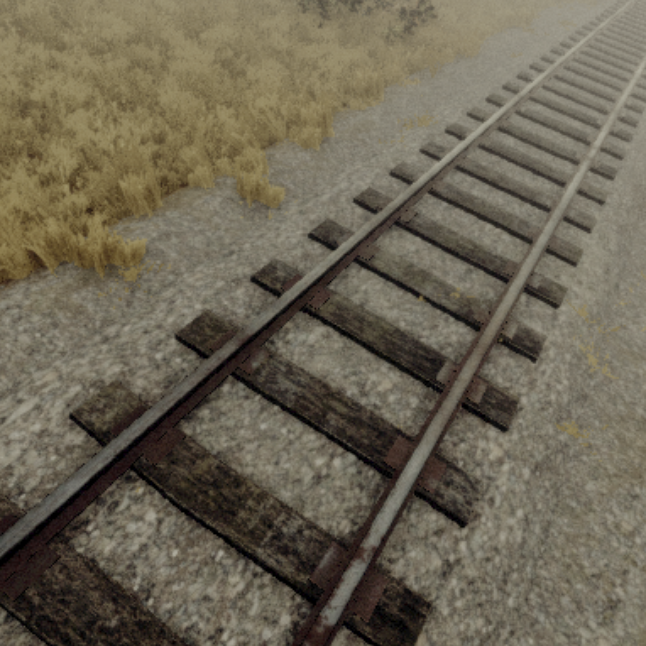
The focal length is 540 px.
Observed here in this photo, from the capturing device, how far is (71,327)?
4.20 m

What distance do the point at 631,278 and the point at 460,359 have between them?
341cm

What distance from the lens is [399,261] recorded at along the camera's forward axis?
5536 mm

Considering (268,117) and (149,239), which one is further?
(268,117)

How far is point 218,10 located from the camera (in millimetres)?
10476

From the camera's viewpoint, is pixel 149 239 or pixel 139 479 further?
pixel 149 239

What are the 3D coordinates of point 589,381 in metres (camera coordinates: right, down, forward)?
(2.52, 0.56, 5.20)

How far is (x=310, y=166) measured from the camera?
22.8ft

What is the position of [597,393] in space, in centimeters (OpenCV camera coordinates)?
(256, 66, 512)

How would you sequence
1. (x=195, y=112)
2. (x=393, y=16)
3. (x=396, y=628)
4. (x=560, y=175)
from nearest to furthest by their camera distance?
(x=396, y=628)
(x=195, y=112)
(x=560, y=175)
(x=393, y=16)

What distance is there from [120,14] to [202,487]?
914cm

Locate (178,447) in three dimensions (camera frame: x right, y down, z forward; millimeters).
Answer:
(-940, 807, 3441)

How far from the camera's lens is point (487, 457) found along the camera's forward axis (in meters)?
4.06

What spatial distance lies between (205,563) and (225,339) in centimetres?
172

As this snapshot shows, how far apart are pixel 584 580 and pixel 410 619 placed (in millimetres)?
1452

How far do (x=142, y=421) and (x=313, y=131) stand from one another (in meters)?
5.05

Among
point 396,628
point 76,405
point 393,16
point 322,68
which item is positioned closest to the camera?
point 396,628

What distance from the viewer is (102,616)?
2658mm

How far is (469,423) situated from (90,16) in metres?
9.08

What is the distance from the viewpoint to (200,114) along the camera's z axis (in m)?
7.16

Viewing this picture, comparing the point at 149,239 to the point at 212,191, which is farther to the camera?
the point at 212,191

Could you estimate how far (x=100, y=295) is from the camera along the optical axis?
4446mm

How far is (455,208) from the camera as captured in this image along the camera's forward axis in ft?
22.1
